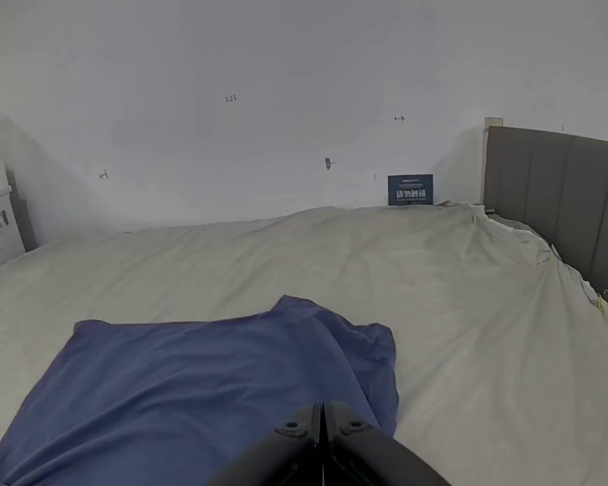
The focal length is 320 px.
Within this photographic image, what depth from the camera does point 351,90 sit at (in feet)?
3.50

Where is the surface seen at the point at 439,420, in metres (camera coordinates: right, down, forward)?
(0.157, 0.207, 0.315)

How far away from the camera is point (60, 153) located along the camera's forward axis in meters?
1.22

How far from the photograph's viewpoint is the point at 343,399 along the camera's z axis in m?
0.35

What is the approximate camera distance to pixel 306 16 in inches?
38.50

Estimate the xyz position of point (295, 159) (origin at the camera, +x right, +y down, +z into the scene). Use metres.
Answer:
(-0.033, -0.311, 1.173)

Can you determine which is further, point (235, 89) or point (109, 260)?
point (235, 89)

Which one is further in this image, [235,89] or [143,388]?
[235,89]

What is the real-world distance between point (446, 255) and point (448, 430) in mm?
464

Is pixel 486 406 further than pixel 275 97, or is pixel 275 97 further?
pixel 275 97

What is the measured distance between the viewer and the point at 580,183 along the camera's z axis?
1.648ft

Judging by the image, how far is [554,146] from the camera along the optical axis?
0.59 m

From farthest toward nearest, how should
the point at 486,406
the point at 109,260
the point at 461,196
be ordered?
1. the point at 461,196
2. the point at 109,260
3. the point at 486,406

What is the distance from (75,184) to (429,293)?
1.54 meters

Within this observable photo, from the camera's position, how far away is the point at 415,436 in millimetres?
303

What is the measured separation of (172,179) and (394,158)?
875 millimetres

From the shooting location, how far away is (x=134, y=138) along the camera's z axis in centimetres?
117.9

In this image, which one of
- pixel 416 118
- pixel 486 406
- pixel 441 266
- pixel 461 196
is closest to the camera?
pixel 486 406

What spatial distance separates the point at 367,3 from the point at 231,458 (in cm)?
131.4

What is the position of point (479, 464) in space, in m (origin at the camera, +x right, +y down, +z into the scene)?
(0.183, 0.233, 0.250)

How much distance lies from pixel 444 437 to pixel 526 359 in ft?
0.59

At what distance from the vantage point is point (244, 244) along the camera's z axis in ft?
3.02

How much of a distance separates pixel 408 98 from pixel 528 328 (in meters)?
0.93
